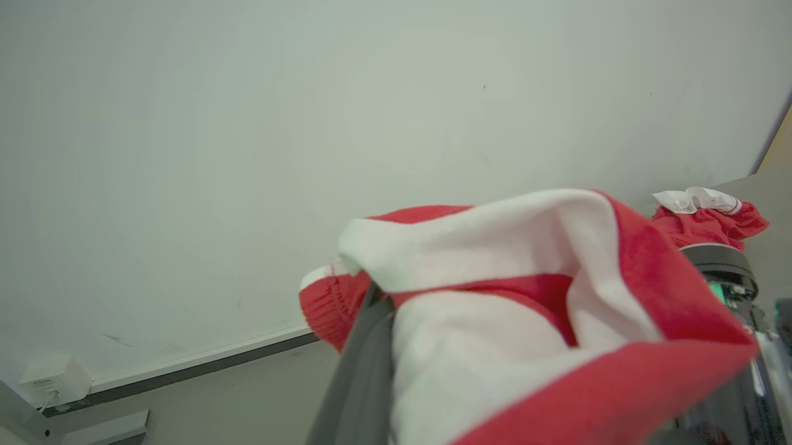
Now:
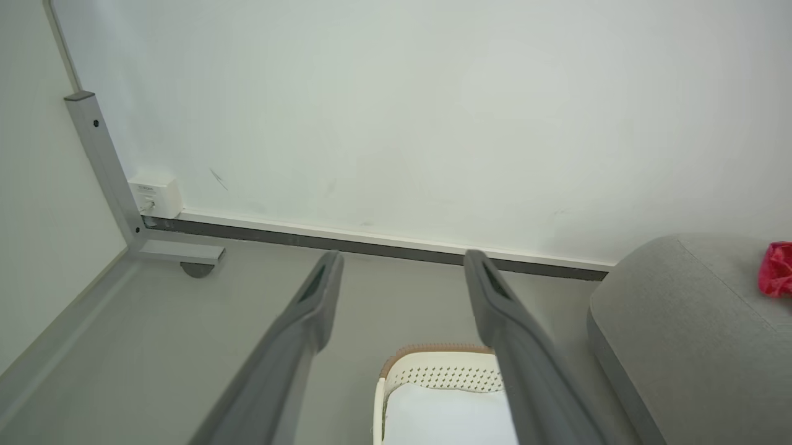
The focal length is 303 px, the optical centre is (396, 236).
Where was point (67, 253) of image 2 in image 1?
out of view
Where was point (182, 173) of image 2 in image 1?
[76, 349]
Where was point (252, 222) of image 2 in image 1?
[171, 365]
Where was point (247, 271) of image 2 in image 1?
[182, 420]
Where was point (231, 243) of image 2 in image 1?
[156, 396]
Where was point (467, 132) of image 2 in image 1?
[348, 212]
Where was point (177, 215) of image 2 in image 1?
[88, 391]
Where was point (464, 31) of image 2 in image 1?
[307, 136]
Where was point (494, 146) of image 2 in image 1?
[377, 214]
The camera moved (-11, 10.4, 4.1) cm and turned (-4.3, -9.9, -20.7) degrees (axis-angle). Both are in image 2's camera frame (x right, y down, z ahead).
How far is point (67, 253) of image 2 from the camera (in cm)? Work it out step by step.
In image 1: out of view, so can't triangulate
Depth by eye: about 48.3 cm
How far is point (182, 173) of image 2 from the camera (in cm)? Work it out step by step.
In image 1: (76, 349)
Lens distortion: too large to triangulate
Depth by eye: about 70.2 cm
